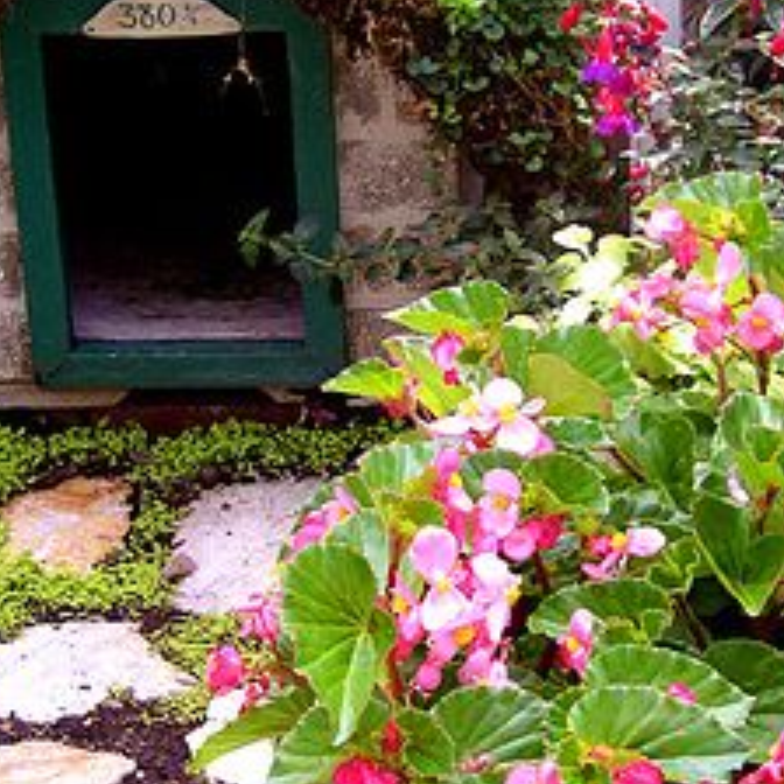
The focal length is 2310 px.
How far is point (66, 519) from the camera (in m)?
3.844
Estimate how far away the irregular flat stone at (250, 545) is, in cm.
376.2
